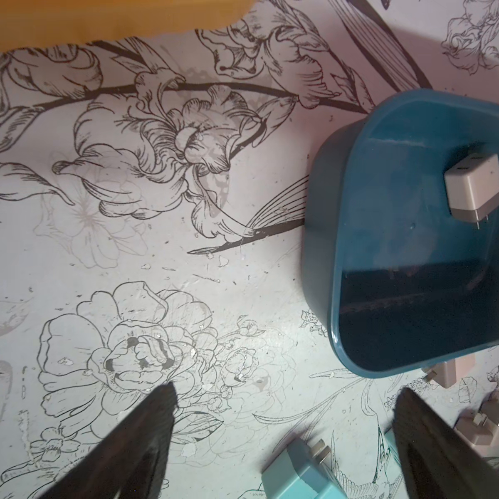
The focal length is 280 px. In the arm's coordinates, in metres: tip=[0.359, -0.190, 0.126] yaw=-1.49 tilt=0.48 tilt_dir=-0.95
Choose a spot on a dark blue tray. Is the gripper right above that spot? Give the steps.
Dark blue tray: pixel (422, 288)
Going straight down, the gripper lands at: (220, 286)
Gap right in the picture ≈ 0.190 m
Gap up in the picture ≈ -0.029 m
Picture right, in the arm's axes = (cos(yaw), sin(yaw)) = (cos(-1.49), sin(-1.49)) = (0.081, -0.997)
Picture up, in the arm's axes = (-sin(yaw), cos(yaw)) = (0.997, 0.081)
Move = gap right × picture right + gap up × picture up = 0.190 × (0.081, -0.997) + (-0.029) × (0.997, 0.081) = (-0.014, -0.192) m
Target = tip + move = (0.359, -0.190) + (-0.014, -0.192) = (0.345, -0.382) m
Length of the move = √((-0.014)² + (-0.192)²) = 0.193 m
Lined up (within 0.02 m)? 0.193 ≥ 0.02, so no
